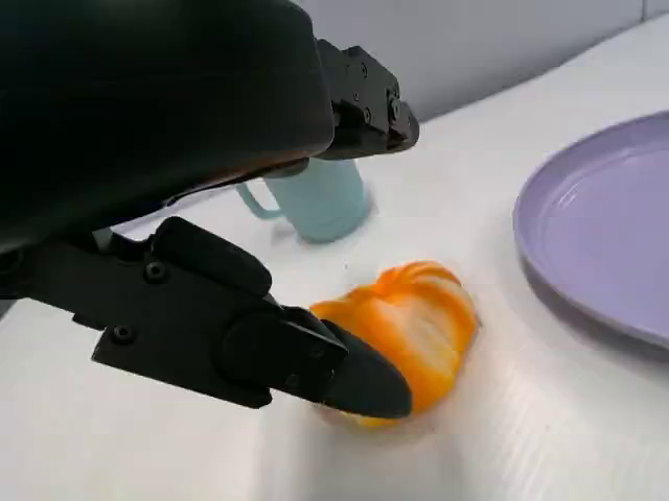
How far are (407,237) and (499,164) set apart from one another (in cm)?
10.6

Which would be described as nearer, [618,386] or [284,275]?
[618,386]

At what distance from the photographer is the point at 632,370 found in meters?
0.186

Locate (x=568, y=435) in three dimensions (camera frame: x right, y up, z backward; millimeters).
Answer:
(99, -80, -177)

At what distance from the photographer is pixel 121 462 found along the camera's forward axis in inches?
10.54

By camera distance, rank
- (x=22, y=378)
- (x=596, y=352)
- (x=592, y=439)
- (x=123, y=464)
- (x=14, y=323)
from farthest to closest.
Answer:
(x=14, y=323) > (x=22, y=378) > (x=123, y=464) > (x=596, y=352) > (x=592, y=439)

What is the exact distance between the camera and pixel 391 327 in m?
0.192

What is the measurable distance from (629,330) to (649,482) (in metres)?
0.059

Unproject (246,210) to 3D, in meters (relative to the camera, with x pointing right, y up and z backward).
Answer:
(-0.109, 0.049, -0.479)

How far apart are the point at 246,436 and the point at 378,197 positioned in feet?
0.760

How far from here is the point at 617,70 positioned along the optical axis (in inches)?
15.03

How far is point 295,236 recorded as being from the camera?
0.391 meters

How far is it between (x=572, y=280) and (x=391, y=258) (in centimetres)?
12.4

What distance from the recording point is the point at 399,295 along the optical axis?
0.217m

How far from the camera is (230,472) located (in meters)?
0.230

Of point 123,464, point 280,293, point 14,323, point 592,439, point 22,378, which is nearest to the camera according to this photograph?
point 592,439

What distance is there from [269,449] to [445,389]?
10.7 cm

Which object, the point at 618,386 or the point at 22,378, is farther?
the point at 22,378

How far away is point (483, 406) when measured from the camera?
0.659 ft

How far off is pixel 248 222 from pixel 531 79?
14.12 inches

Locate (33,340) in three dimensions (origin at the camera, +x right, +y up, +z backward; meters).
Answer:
(-0.338, -0.099, -0.450)

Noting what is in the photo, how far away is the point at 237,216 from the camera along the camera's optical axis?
1.560ft

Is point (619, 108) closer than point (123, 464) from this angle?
No
